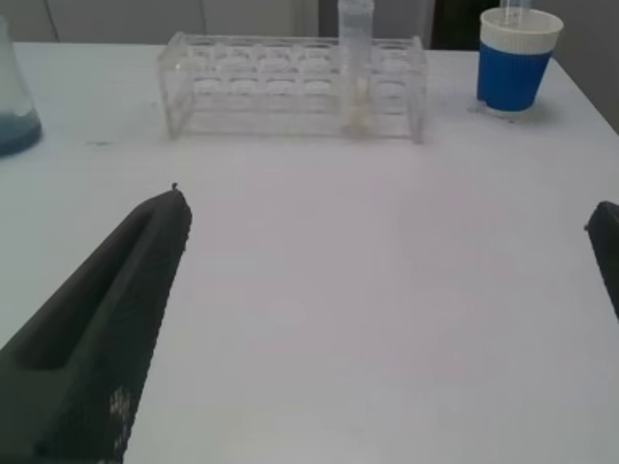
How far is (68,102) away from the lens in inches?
22.37

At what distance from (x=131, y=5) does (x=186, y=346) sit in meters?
1.319

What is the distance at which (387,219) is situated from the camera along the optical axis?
0.400 metres

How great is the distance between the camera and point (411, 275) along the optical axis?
1.152 feet

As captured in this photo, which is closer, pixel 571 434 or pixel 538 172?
pixel 571 434

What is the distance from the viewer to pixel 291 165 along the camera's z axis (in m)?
0.461

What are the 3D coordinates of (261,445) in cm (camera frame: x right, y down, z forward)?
(-2.4, 10.6, 26.2)

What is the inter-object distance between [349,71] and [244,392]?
12.07 inches

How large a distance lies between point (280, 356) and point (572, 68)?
5.125 ft

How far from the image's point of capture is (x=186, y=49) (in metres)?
0.516

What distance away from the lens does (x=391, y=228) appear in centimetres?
39.1

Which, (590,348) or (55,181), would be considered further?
(55,181)

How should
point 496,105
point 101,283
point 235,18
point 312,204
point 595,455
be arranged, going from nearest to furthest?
point 101,283
point 595,455
point 312,204
point 496,105
point 235,18

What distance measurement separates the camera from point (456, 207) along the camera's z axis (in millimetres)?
409

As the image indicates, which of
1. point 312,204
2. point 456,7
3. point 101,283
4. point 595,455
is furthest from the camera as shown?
point 456,7

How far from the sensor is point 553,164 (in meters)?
0.455

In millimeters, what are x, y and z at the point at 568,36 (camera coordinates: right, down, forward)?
(751, -568, 1472)

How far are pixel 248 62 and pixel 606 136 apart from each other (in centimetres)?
35.7

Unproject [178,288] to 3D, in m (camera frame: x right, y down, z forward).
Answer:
(-0.085, 0.037, 0.349)

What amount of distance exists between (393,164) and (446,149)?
0.192ft

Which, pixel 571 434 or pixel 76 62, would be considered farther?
pixel 76 62

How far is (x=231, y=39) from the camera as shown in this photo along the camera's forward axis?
0.539 meters
